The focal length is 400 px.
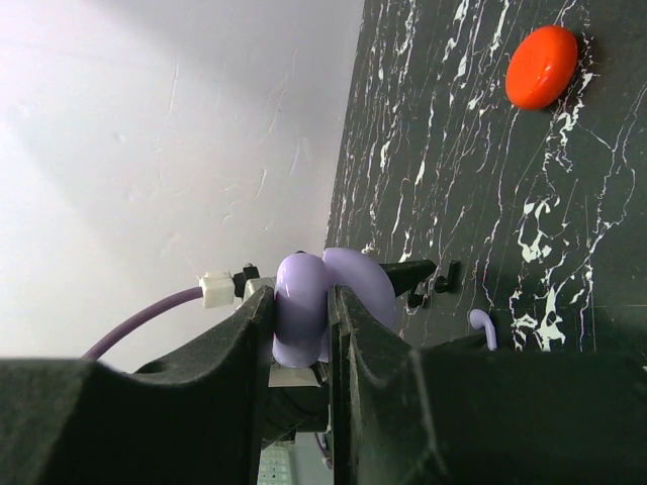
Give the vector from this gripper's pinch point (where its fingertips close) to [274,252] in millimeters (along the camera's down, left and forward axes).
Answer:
(-4, 97, 696)

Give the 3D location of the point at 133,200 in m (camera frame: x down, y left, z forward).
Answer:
(-0.088, 0.367, 0.764)

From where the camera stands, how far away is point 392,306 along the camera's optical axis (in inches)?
6.35

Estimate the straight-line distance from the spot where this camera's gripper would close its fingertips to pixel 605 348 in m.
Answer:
0.163

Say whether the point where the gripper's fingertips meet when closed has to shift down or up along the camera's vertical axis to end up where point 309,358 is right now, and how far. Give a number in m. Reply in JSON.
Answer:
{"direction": "down", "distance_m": 0.025}

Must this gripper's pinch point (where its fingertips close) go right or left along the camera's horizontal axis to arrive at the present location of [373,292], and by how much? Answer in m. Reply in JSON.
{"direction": "right", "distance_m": 0.027}

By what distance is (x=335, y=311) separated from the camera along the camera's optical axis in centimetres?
12.0

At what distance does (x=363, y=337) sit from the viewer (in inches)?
3.61

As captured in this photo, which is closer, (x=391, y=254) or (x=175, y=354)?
(x=175, y=354)

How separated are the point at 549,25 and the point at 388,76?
336mm

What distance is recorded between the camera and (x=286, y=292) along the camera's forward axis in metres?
0.142

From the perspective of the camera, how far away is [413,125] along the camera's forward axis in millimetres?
457

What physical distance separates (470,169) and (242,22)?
57.2 centimetres

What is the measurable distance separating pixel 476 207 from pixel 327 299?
0.722 feet

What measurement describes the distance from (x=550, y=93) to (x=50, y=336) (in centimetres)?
94.9

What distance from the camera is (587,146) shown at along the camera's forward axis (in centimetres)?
22.2

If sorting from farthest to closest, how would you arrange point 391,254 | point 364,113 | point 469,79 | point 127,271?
point 127,271 → point 364,113 → point 391,254 → point 469,79

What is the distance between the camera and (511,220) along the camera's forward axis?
0.279 metres

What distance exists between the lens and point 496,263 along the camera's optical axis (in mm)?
288

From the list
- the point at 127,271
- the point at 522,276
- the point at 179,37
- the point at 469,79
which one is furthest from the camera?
the point at 127,271

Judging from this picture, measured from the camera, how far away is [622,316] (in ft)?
0.633

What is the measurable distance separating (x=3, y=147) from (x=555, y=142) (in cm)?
84.9

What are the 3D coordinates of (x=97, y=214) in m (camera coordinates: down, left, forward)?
(-0.061, 0.436, 0.759)

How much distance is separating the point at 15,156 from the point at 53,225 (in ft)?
0.445

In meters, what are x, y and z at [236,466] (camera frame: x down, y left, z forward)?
(0.042, 0.017, 0.076)
